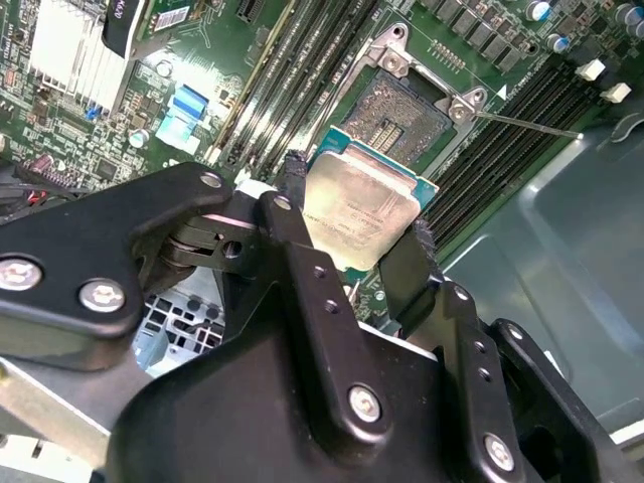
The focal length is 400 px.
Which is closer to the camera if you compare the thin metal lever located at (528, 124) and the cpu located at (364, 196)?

The cpu

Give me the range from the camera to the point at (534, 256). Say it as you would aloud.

Twenty-one centimetres

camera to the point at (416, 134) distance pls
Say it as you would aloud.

Twenty-three centimetres

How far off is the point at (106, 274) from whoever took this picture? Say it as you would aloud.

Six centimetres

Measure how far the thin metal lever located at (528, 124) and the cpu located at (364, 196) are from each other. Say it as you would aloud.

Fourteen centimetres

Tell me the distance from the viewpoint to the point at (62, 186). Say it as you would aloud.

Twenty-five centimetres

